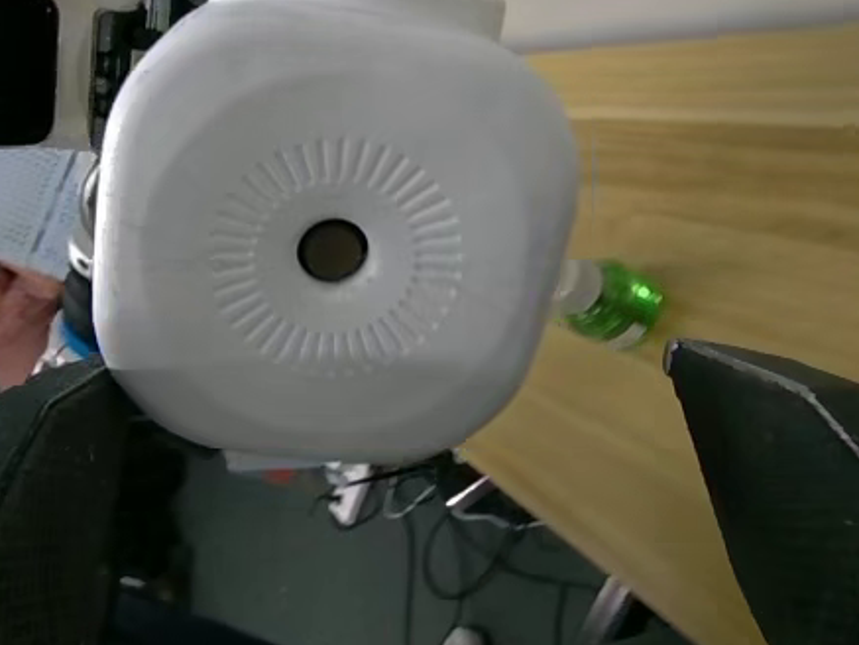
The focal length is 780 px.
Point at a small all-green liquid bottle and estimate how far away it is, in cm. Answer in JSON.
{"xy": [608, 301], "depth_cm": 39.6}
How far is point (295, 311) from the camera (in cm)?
8.7
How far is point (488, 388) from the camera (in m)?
0.090
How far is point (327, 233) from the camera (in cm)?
8.7
